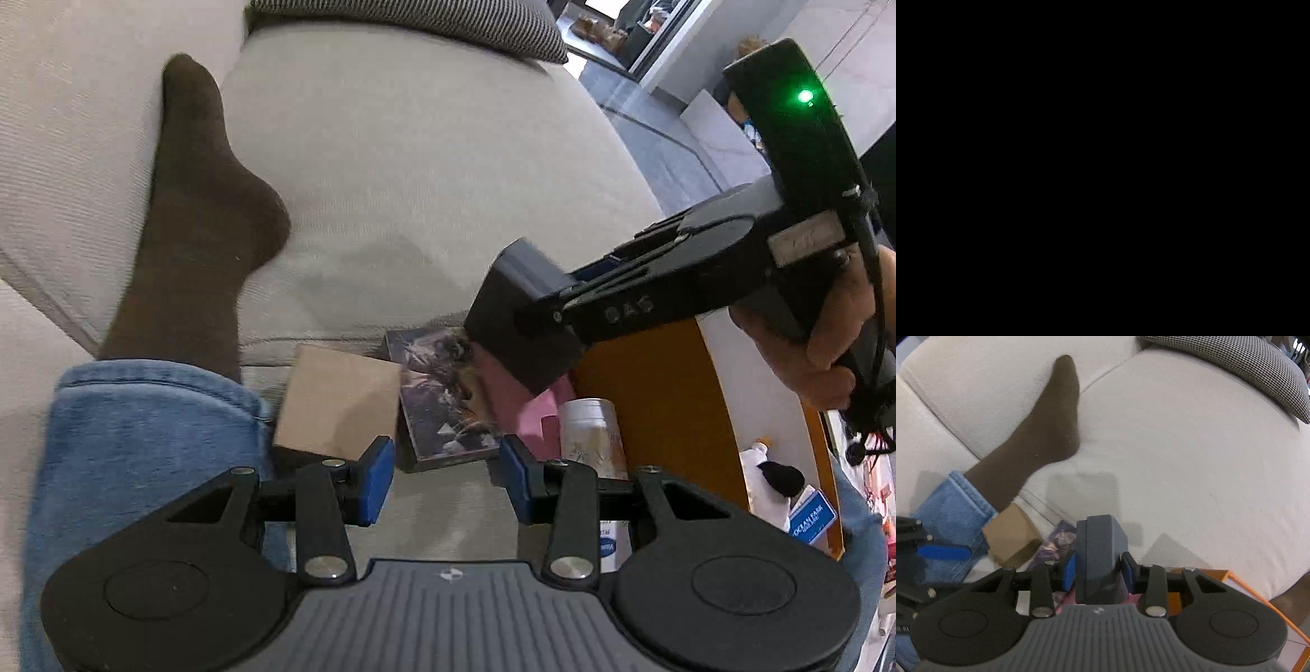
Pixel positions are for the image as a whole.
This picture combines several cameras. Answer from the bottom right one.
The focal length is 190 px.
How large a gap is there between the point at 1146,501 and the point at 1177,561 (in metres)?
0.085

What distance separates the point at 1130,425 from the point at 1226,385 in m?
0.279

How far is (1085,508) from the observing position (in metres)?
0.246

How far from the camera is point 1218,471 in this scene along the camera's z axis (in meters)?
0.230

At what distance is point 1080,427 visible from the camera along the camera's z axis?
0.291 m

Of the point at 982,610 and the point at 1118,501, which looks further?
the point at 1118,501

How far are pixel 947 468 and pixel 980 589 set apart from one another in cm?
22.2

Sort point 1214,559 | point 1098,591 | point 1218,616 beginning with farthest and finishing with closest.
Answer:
point 1214,559 → point 1098,591 → point 1218,616

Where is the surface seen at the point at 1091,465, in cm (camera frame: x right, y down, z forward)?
(-0.9, -6.5, 26.4)

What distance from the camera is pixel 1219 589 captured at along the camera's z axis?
2.50 inches

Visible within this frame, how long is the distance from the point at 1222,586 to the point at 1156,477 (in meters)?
0.197

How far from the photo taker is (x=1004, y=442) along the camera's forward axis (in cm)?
24.8

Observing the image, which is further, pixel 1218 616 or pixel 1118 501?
pixel 1118 501

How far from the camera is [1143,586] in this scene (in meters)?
0.089

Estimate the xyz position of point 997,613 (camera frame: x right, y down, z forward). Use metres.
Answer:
(-0.034, 0.035, 0.051)

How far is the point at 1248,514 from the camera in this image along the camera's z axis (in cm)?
20.4

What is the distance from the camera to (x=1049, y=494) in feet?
0.859
